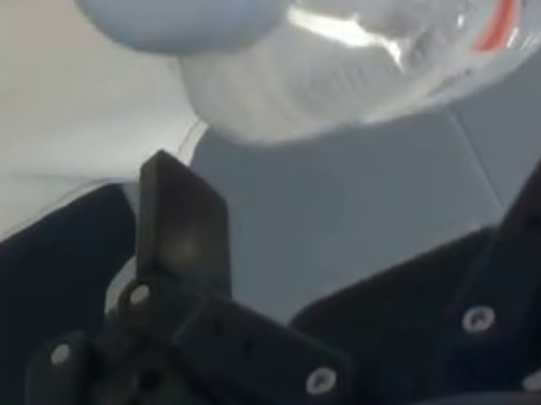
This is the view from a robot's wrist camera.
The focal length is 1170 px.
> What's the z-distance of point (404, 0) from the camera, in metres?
0.207 metres
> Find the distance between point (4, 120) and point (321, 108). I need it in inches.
7.8 inches
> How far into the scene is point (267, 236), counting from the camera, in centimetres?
106.0 centimetres
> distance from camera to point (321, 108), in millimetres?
218 millimetres
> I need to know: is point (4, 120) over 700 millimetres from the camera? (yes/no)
no
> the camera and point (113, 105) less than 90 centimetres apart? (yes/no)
yes
